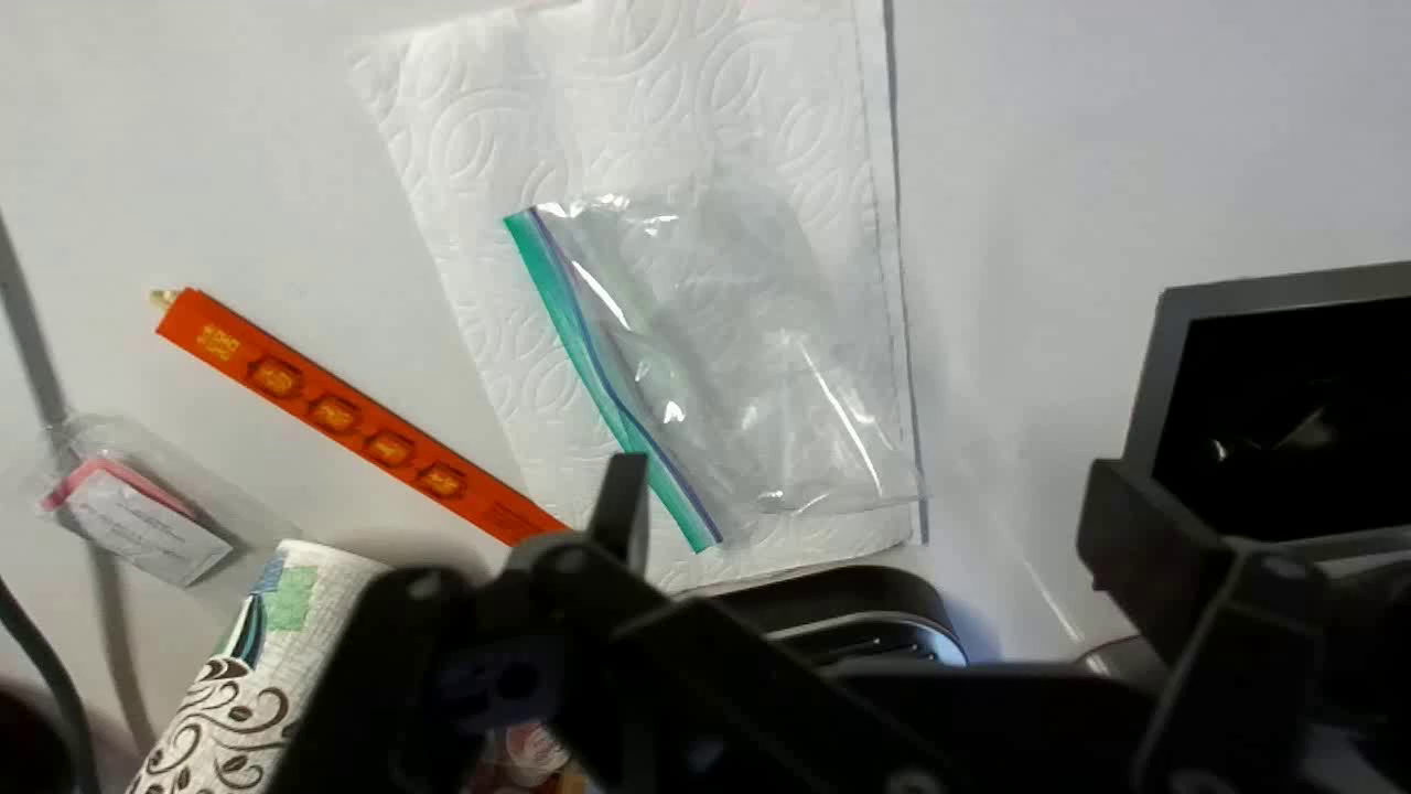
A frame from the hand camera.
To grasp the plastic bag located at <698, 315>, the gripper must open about 112 millimeters.
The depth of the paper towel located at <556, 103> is 294 millimeters.
